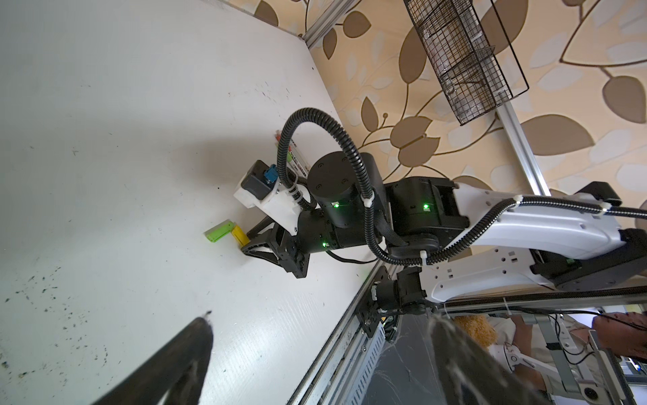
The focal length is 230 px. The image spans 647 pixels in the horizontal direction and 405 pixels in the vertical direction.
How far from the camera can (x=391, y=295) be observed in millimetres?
524

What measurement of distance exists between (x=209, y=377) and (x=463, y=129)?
780mm

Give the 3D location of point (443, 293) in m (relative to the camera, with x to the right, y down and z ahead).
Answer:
(0.229, 0.161, 0.427)

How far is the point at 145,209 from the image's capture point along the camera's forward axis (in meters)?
0.277

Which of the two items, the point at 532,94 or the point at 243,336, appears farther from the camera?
the point at 532,94

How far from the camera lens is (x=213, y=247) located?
0.322 meters

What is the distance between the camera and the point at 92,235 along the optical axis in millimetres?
235

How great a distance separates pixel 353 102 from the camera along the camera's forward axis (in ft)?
2.656

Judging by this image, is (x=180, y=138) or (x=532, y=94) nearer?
(x=180, y=138)

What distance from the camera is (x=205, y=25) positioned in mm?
454

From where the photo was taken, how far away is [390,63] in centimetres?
71.8

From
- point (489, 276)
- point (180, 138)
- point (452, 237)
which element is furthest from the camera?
point (489, 276)

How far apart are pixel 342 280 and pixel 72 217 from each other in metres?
0.436

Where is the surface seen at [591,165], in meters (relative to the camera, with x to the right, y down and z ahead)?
(0.642, -0.083, 0.539)

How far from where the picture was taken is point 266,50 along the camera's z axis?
584mm

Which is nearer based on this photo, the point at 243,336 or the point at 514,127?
the point at 243,336

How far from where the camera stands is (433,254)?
24.5 cm

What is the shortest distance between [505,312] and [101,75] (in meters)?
1.052

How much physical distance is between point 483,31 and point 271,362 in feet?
2.629

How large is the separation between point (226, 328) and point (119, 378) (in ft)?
0.356

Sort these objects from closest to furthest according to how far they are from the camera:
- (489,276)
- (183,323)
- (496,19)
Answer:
(183,323), (489,276), (496,19)

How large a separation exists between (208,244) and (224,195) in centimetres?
7.8

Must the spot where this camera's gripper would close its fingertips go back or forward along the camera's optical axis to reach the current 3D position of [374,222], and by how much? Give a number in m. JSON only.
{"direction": "forward", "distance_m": 0.126}

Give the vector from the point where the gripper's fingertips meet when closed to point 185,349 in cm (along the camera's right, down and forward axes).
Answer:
(-4.6, -0.4, -1.7)

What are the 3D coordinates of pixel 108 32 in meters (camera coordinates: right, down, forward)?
(-0.298, -0.220, 0.313)

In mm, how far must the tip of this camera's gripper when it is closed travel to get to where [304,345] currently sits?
339

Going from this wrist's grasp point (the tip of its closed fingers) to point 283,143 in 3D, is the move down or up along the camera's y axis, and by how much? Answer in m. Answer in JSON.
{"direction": "up", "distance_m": 0.101}
